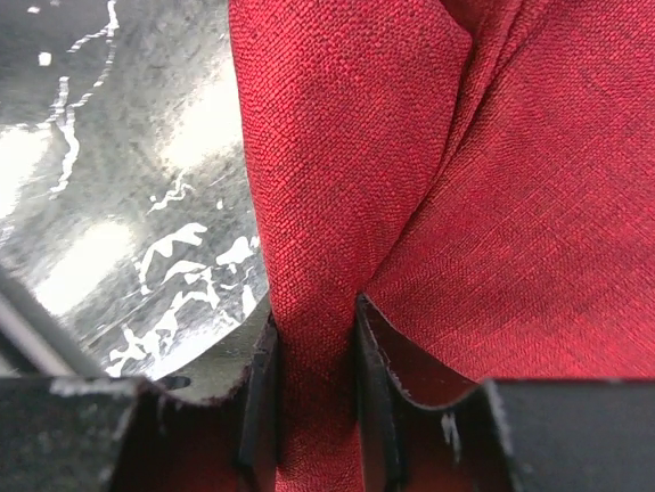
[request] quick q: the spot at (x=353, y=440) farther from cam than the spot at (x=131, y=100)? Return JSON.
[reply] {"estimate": false}
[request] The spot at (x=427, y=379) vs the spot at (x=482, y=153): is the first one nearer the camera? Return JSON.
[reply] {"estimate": true}
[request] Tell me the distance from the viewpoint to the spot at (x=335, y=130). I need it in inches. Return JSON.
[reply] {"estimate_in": 3.8}
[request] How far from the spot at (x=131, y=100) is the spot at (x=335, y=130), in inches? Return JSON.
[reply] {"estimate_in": 3.5}
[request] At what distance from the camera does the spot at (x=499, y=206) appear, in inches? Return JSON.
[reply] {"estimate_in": 5.0}
